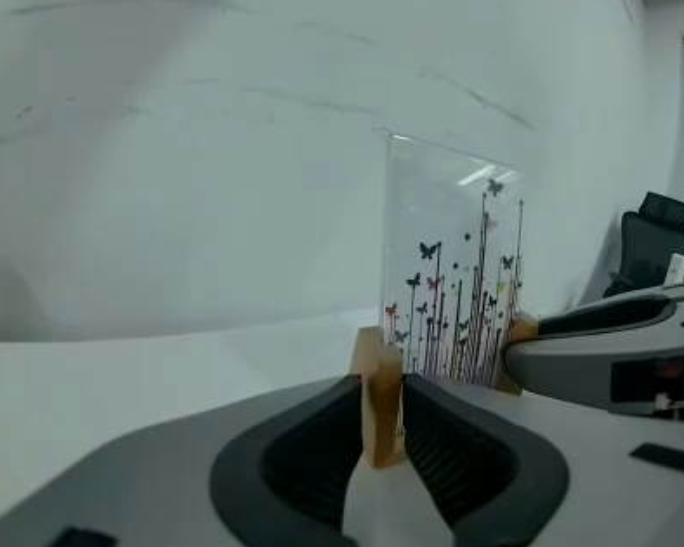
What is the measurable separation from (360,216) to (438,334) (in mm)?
325

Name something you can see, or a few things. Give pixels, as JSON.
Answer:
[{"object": "clear pane", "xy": [450, 270]}]

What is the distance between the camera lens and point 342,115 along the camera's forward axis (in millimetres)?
338

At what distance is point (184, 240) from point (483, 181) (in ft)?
1.161

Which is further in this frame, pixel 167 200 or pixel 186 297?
pixel 186 297

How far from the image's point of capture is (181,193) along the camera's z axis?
305 mm

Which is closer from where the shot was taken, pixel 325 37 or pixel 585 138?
pixel 325 37

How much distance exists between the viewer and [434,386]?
92 millimetres

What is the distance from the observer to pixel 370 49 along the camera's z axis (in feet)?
1.004

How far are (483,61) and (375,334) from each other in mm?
579

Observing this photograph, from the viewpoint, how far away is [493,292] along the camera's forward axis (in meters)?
0.121

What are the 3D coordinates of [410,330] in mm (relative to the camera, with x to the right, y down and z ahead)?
(30, 26, 113)

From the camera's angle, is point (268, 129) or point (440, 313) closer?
point (440, 313)

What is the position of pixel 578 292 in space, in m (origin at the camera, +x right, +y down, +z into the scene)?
(1.332, 0.143, 1.136)

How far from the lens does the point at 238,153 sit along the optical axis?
0.311m

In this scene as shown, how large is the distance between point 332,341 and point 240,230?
0.221m

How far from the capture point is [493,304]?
4.82 inches

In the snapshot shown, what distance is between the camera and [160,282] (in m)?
0.337
